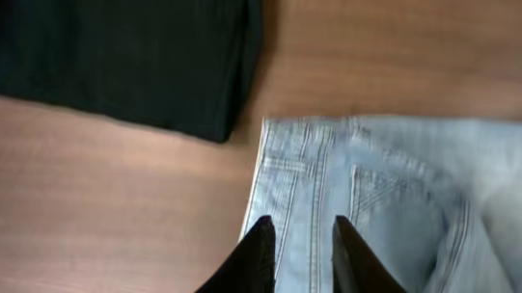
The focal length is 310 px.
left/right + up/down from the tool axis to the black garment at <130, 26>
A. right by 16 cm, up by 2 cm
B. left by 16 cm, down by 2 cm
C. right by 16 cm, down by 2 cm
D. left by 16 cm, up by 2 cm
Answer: D.
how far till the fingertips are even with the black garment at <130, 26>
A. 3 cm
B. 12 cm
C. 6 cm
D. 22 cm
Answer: D.
